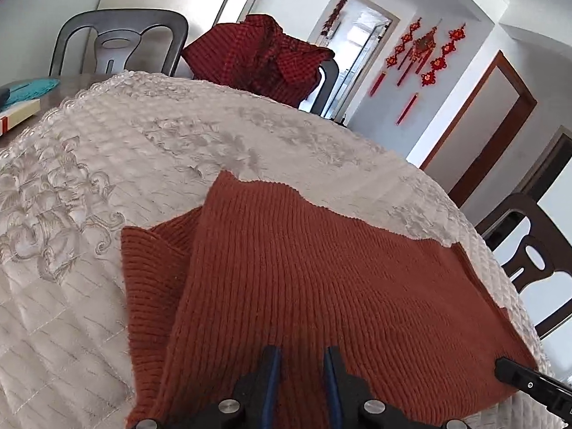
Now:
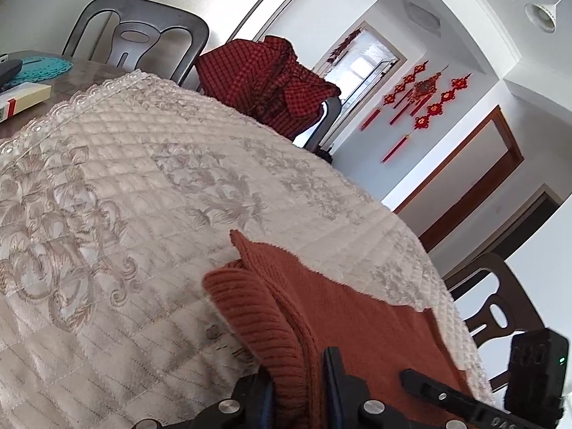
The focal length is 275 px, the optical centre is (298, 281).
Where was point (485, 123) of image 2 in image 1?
[491, 71]
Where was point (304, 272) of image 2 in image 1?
[304, 204]
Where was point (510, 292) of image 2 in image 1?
[544, 232]
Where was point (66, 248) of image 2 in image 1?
[56, 215]
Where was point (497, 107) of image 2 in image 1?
[500, 53]
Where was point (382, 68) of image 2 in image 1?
[377, 33]
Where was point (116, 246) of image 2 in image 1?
[104, 205]
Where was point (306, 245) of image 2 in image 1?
[309, 188]
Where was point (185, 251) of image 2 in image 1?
[173, 200]
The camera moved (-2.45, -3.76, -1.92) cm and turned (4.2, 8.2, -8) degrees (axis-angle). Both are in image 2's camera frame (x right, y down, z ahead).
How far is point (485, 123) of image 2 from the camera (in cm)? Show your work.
In image 1: (491, 71)
Lens distortion: too large to triangulate
Depth by eye ≈ 171.2 cm
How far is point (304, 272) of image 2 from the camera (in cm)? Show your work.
In image 1: (304, 204)
Lens distortion: small
Without the rotation = (304, 204) rotated by (-4.2, -8.2, 8) degrees = (274, 224)
Shift in y = 224 − 272 = -48 px
Pixels from centre = 224 − 281 = -57 px
Depth = (focal length × move down − pixels from centre × move ahead) / shift = (275 × (-3.76) − (-57) × (-1.92)) / (-48) = (-1034 − 109.44) / (-48) = -1143.44 / (-48) = 23.8 cm
